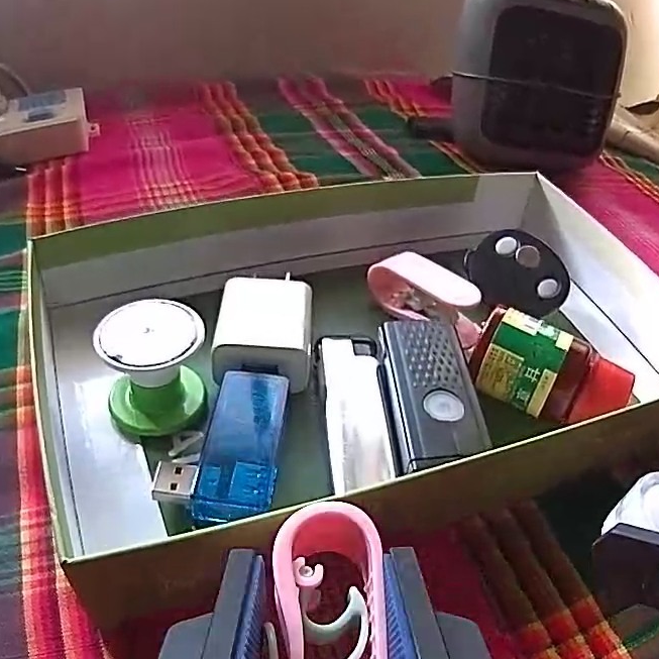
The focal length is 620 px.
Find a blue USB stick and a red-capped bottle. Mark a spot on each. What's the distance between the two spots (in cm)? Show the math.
Blue USB stick: at (239, 445), depth ≈ 17.8 cm
Red-capped bottle: at (550, 364), depth ≈ 19.6 cm
Difference in the image plane ≈ 10.3 cm
Depth difference = 19.6 - 17.8 = 1.8 cm
Distance = sqrt(difference in the image plane^2 + depth difference^2) = sqrt(10.3^2 + 1.8^2) = 10.5 cm
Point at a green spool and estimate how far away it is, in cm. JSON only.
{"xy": [148, 369], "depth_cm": 17.4}
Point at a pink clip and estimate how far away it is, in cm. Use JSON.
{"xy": [289, 640], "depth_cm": 10.7}
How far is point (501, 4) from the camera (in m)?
0.310
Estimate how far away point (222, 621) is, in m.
0.095
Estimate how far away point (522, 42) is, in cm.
32.4
